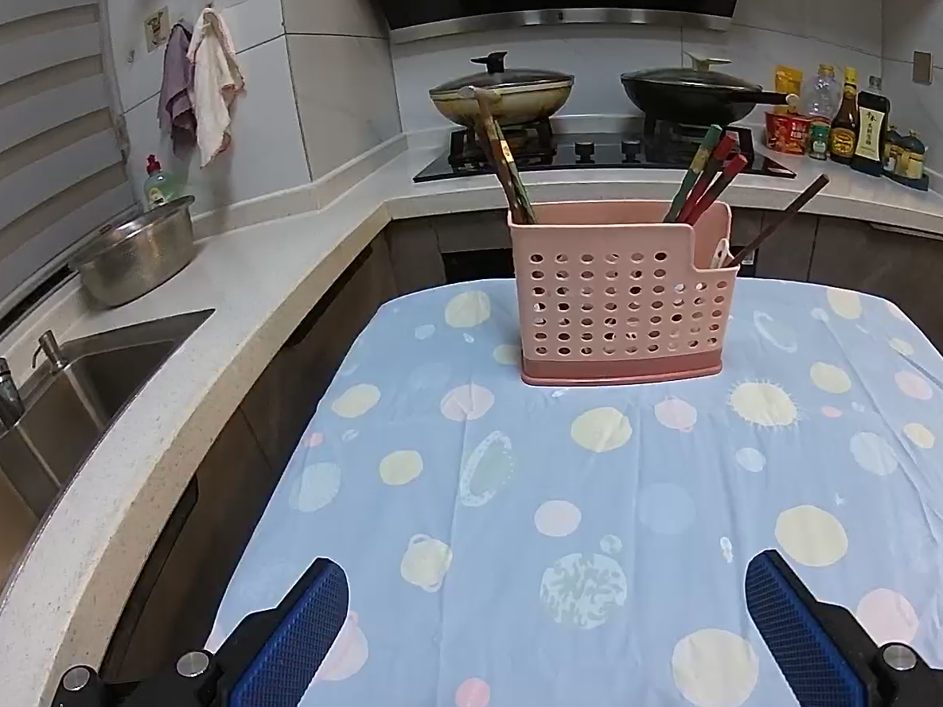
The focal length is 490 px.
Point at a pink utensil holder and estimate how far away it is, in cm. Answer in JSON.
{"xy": [622, 301], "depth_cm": 37.6}
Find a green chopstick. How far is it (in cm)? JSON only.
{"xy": [715, 132], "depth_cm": 28.1}
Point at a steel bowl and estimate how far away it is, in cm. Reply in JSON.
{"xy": [136, 262], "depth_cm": 56.9}
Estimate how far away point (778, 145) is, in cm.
102.6
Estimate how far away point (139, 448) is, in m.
0.303
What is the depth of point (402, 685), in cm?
23.2
